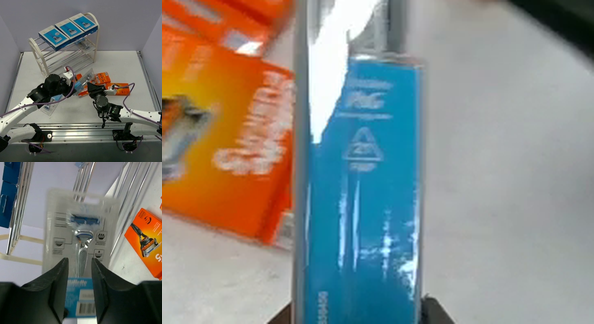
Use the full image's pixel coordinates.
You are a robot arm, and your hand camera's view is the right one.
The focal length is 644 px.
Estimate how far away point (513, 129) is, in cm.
40.2
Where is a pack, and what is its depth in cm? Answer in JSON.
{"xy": [360, 210], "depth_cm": 11.0}
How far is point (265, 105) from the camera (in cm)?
35.9
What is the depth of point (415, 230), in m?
0.114
